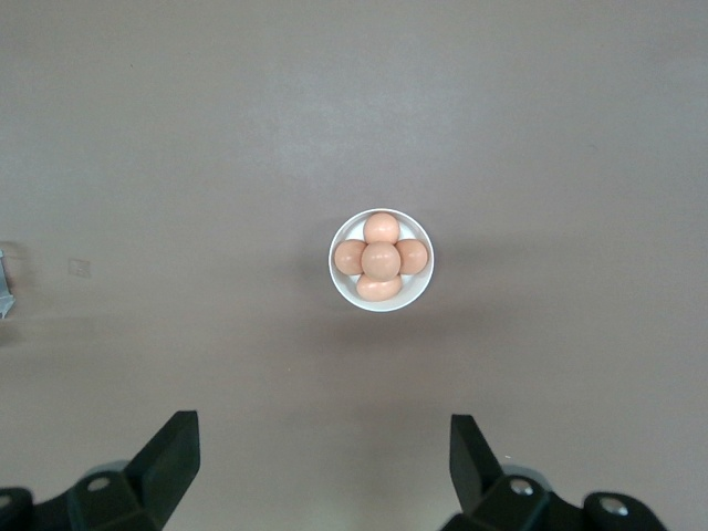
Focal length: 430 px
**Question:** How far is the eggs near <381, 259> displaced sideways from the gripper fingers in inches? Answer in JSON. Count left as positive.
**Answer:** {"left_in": -1.6}

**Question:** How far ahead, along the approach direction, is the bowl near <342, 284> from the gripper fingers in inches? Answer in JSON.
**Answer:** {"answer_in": 13.6}

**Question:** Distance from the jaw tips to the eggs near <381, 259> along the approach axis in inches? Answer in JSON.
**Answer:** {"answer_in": 12.5}

